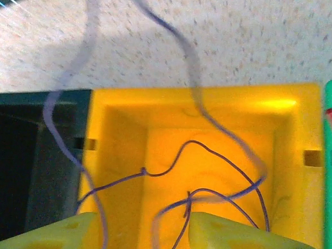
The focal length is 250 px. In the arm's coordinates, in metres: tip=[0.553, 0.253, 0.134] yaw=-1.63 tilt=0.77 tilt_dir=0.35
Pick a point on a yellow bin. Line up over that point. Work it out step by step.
Yellow bin: at (293, 123)
Going straight down, the gripper lands at: (194, 207)
Error right in the image ≈ 0.062 m
Error up in the image ≈ 0.043 m
Image right, in the arm's axes = (cos(yaw), sin(yaw)) = (cos(-1.63), sin(-1.63)) = (-0.059, -0.998)
Image up, in the arm's axes = (-sin(yaw), cos(yaw)) = (0.998, -0.059)
Move = error right * image right + error up * image up = 0.062 * (-0.059, -0.998) + 0.043 * (0.998, -0.059) = (0.039, -0.064) m
Target = tip + move = (0.553, 0.253) + (0.039, -0.064) = (0.592, 0.189) m
Distance to move = sqrt(0.039^2 + (-0.064)^2) = 0.075 m
Lined up already (within 0.02 m)? 0.075 >= 0.02, so no
